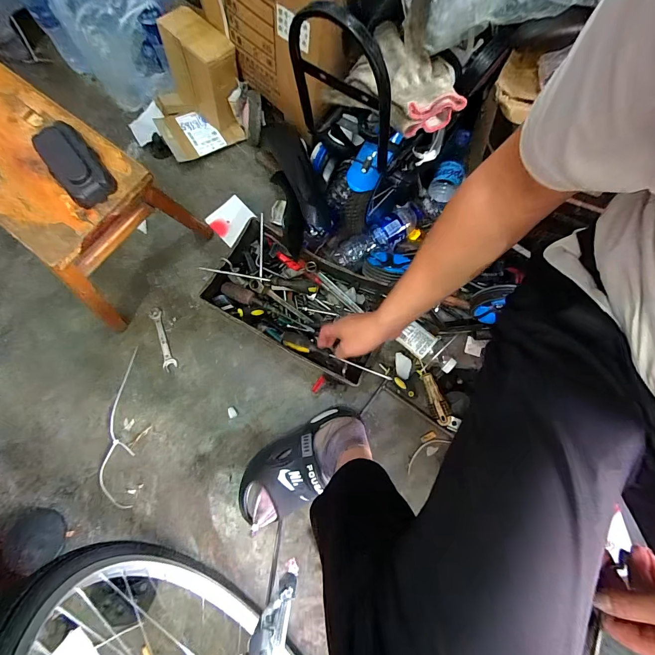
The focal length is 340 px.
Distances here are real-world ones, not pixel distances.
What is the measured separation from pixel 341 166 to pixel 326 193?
0.238 feet

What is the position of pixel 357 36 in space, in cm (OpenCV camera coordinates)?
(2.9, -27.6, 32.6)

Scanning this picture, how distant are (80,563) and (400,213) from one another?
2.557 feet

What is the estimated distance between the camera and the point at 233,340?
0.766 metres

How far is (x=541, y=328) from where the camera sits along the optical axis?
1.092 ft

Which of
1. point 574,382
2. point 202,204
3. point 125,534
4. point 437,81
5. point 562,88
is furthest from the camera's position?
point 202,204

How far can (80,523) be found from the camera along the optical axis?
0.675 meters

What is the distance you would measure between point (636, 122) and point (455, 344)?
0.603 metres

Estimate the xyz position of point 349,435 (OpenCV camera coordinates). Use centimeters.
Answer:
(3.8, 19.1, 60.7)

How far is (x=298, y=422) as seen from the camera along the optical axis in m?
0.727

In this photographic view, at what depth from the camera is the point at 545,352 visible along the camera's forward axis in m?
0.318

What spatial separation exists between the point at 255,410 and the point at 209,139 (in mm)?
667

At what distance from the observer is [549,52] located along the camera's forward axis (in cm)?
45.5

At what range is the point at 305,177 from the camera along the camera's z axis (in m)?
0.712

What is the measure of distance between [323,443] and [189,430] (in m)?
0.295

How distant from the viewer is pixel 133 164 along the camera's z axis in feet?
1.344

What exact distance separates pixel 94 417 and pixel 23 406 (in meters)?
0.153

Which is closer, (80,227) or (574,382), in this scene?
(574,382)

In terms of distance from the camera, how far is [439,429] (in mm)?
718

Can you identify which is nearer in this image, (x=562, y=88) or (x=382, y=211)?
(x=562, y=88)

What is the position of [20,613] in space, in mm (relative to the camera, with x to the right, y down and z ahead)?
(-280, 261, 314)

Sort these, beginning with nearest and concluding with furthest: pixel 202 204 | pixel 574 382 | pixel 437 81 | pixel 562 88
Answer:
pixel 562 88 → pixel 574 382 → pixel 437 81 → pixel 202 204

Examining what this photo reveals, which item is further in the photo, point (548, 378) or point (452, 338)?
point (452, 338)
